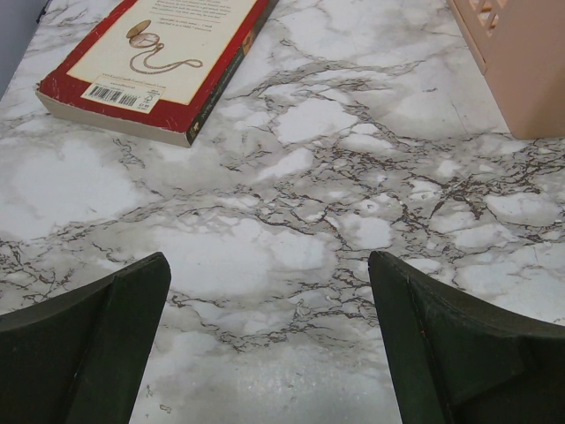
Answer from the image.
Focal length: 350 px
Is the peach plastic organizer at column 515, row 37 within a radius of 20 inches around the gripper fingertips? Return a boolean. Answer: True
